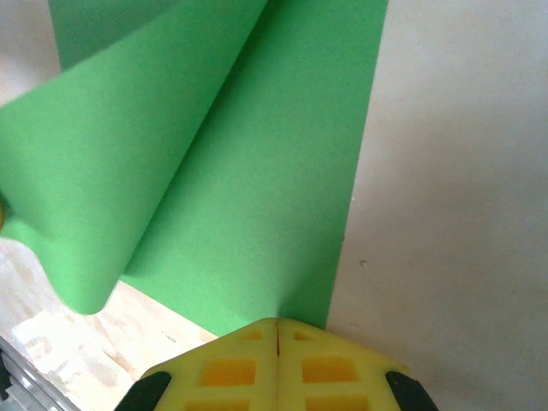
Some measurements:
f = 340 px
Would the spot at [247, 229] be more than 2in from the camera in this shot? Write 1 for yes and 0 for no. 1
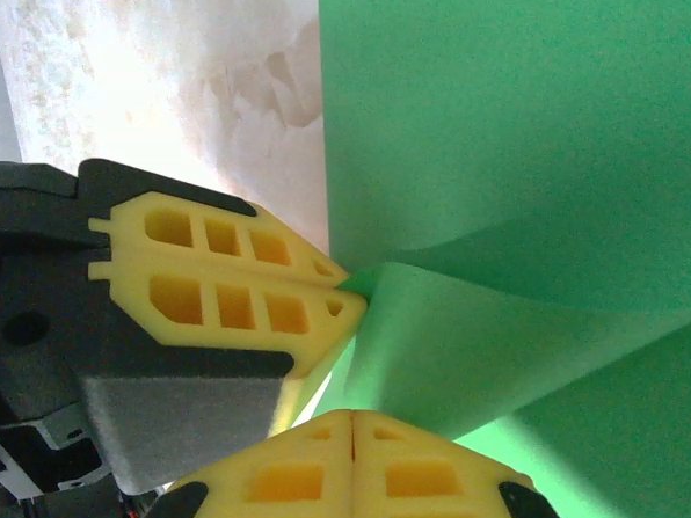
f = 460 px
Would the spot at [411, 141] be more than 9in from the camera in this shot? Write 1 for yes and 0 for no. 0
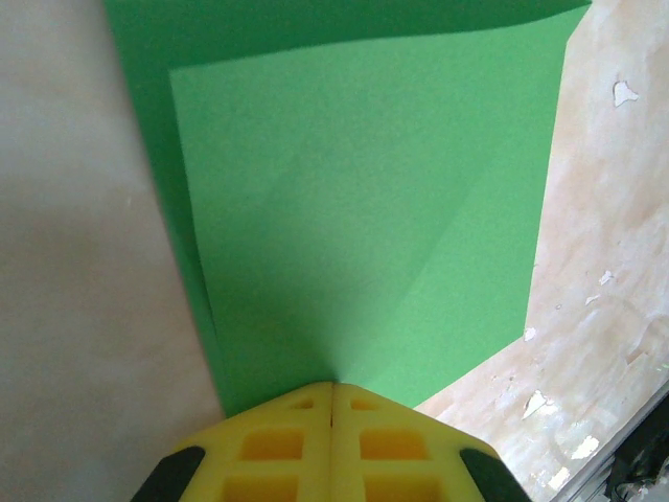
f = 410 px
Would the spot at [594, 438] be more than 6in from the camera in this shot? Write 1 for yes and 0 for no. 1
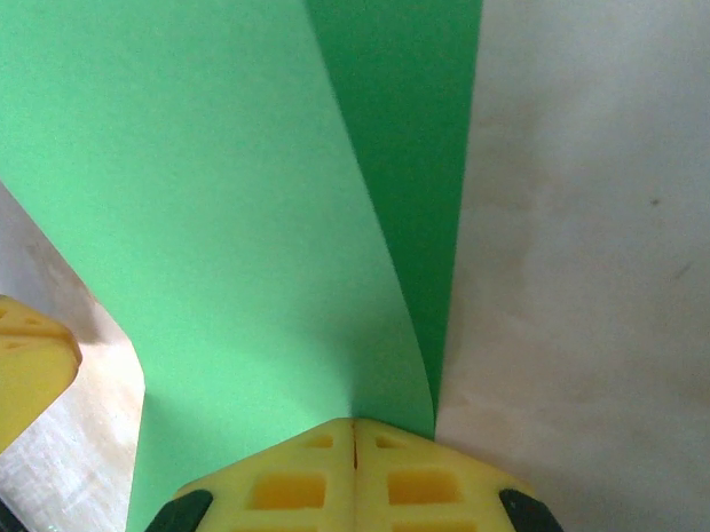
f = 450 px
Would the spot at [214, 192] be more than 2in from the camera in this shot? Write 1 for yes and 0 for no. 1
